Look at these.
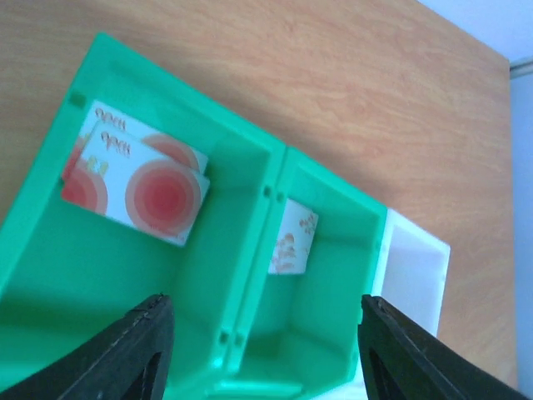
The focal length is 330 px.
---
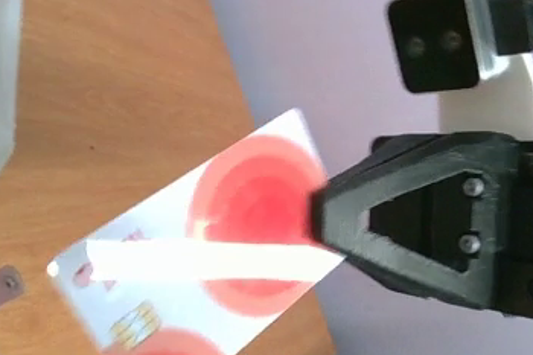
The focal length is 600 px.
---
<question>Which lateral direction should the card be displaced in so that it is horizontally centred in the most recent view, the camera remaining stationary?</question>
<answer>right</answer>
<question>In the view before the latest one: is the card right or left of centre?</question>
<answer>left</answer>
